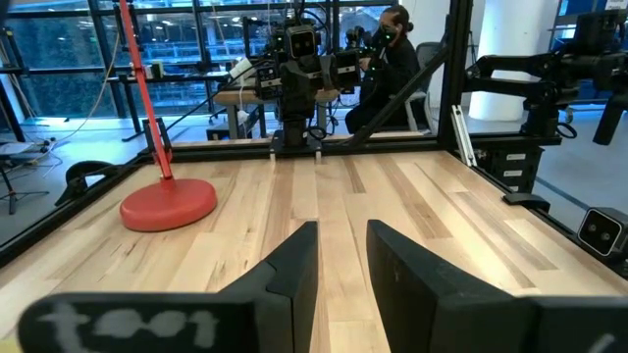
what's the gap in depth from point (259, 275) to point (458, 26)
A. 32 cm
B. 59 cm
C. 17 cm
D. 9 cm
B
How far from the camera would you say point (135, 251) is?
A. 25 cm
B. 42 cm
B
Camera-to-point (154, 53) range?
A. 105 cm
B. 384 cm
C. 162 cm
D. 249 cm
B
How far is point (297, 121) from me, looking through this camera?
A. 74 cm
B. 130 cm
A
